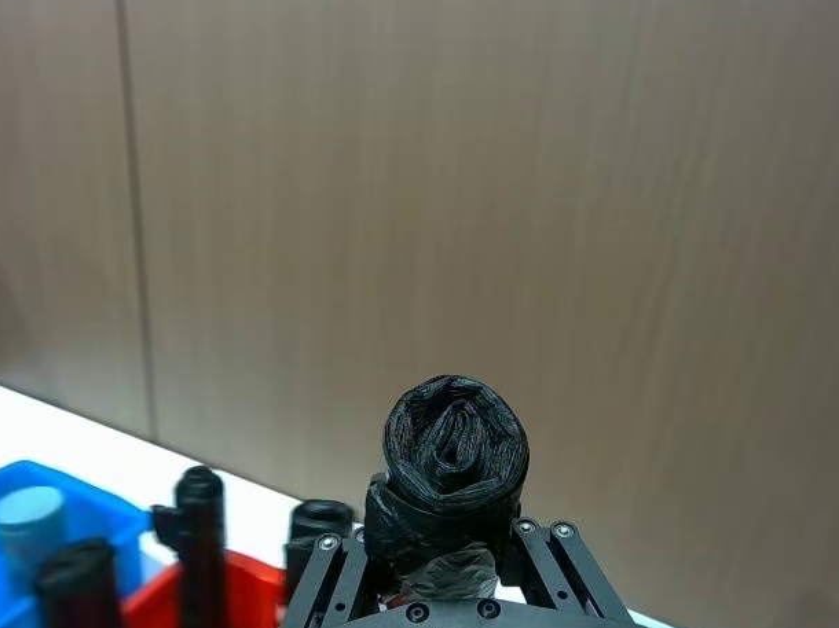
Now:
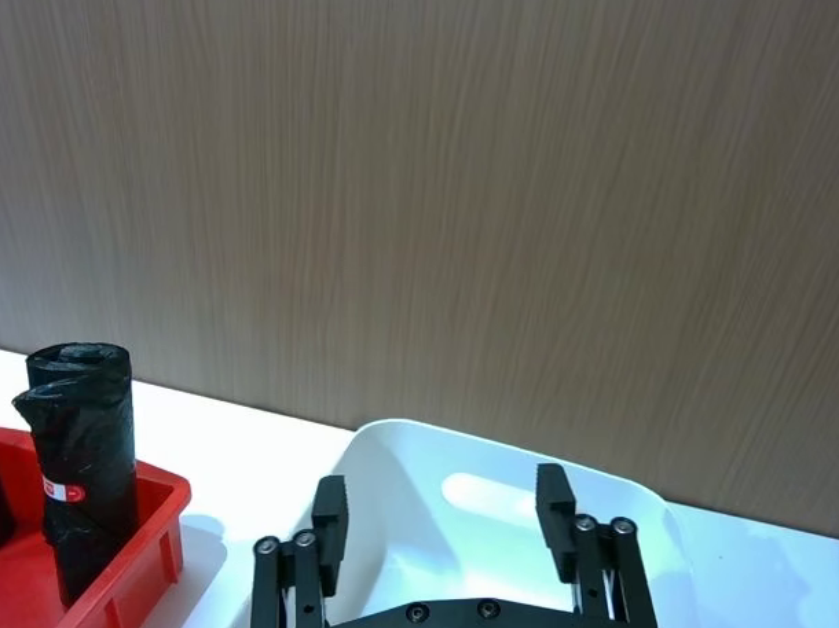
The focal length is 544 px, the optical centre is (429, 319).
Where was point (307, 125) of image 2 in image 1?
[489, 318]
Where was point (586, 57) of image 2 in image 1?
[740, 285]
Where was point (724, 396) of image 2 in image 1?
out of view
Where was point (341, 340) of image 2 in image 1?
hidden
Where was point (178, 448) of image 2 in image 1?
hidden
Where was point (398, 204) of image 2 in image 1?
[561, 386]
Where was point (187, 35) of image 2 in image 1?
[401, 246]
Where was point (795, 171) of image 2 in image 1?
out of view
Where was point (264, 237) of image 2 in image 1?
hidden
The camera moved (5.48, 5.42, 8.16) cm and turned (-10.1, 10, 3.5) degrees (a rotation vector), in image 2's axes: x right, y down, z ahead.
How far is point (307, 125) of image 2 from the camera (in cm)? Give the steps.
Same point in image 1: (489, 318)
Lens distortion: small
With the camera's turn undone = (489, 318) rotated by (10.1, -10, -3.5) degrees = (391, 220)
Disparity in y = 220 - 125 = 95 px
Pixels from centre = 220 - 319 = -99 px
Depth = (focal length × move down - pixels from centre × move ahead) / disparity = (544 × 5.42 - (-99) × 8.16) / 95 = (2948.48 - (-807.84)) / 95 = 3756.32 / 95 = 39.5 cm
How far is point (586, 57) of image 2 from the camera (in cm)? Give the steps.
Same point in image 1: (740, 285)
Lens distortion: small
With the camera's turn undone = (740, 285) rotated by (10.1, -10, -3.5) degrees = (626, 178)
Disparity in y = 178 - 57 = 121 px
Pixels from centre = 178 - 319 = -141 px
Depth = (focal length × move down - pixels from centre × move ahead) / disparity = (544 × 5.42 - (-141) × 8.16) / 121 = (2948.48 - (-1150.56)) / 121 = 4099.04 / 121 = 33.9 cm
